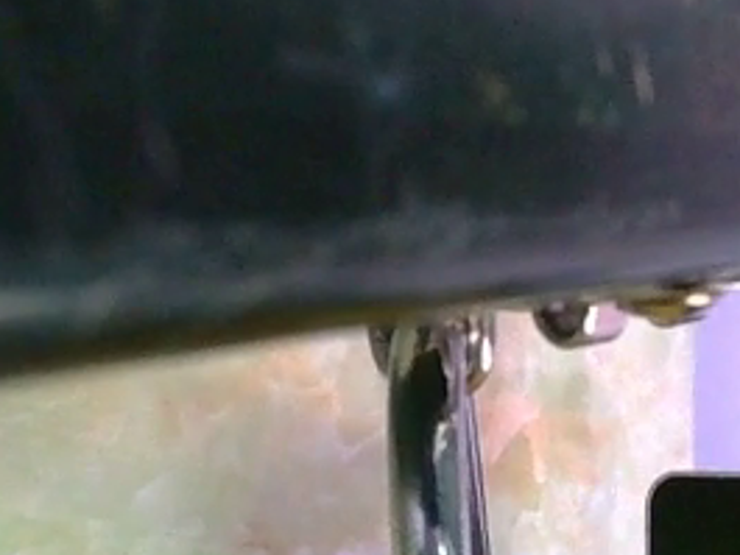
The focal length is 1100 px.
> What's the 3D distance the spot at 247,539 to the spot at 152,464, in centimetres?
3.2 centimetres.
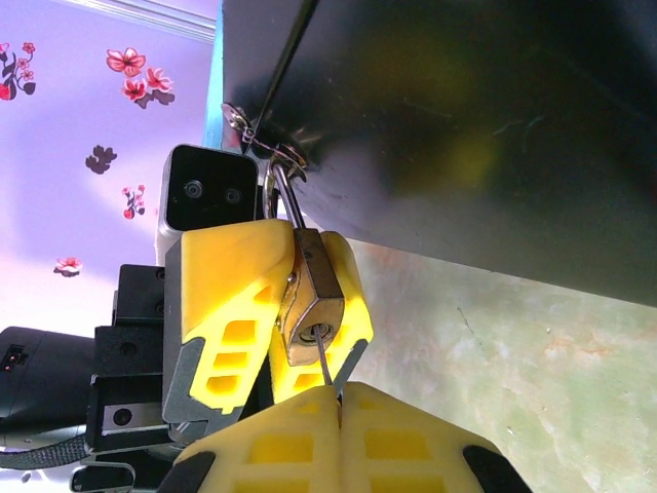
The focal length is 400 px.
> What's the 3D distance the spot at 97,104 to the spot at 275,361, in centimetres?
83.2 centimetres.
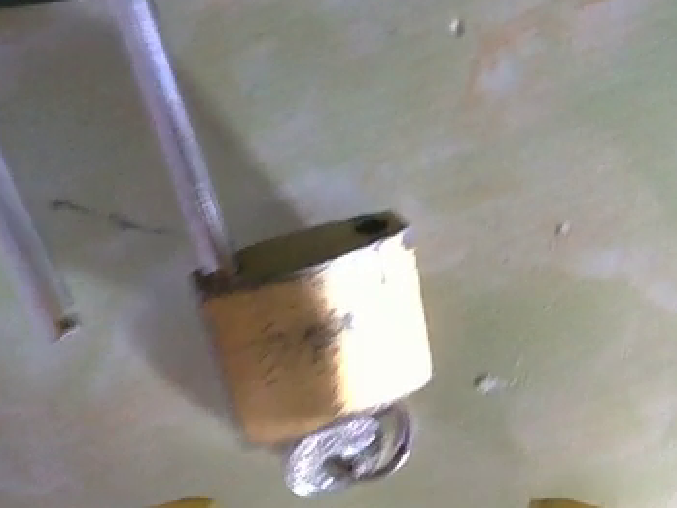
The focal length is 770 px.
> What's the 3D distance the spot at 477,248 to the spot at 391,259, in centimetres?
2.1 centimetres.
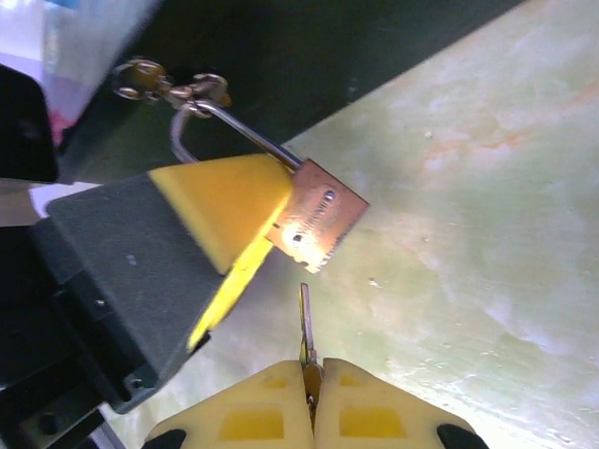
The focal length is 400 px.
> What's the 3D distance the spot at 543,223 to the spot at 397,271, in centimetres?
5.0 centimetres.
